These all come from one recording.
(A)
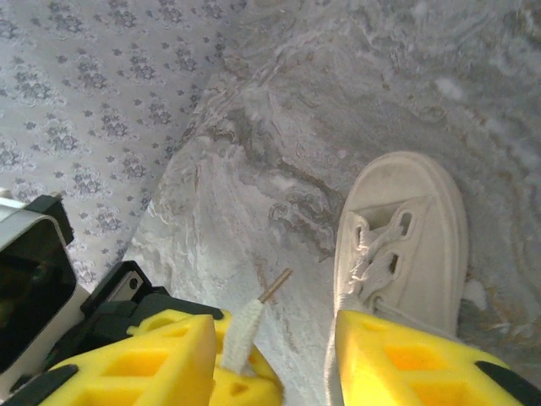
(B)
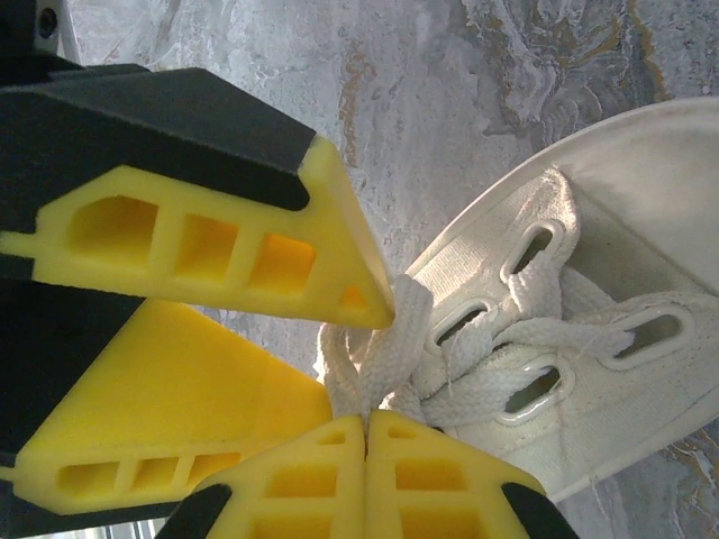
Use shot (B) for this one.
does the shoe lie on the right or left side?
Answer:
Right.
